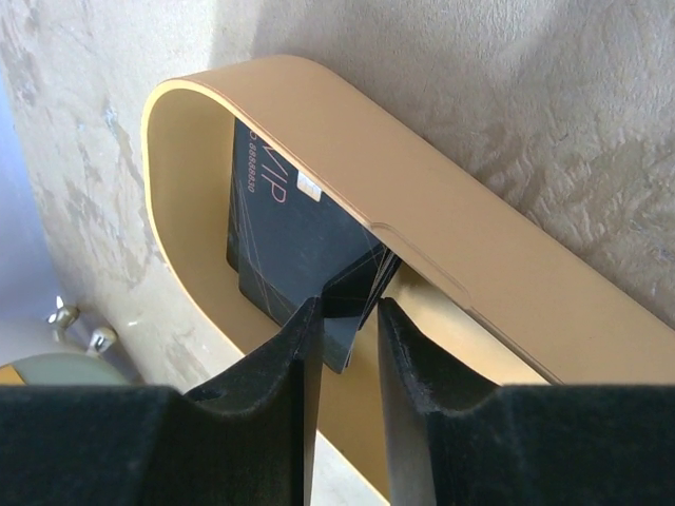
The surface at (23, 203) appears at a camera distance of 50 centimetres.
The camera is separated from the surface at (321, 483) by 32 centimetres.
Relative to the camera, the surface at (664, 205) sits at a depth of 9 centimetres.
The surface at (412, 110) appears at a camera distance of 13 centimetres.
The camera sees the surface at (396, 311) at a depth of 13 centimetres.
The range from the camera to the surface at (216, 384) is 8 centimetres.
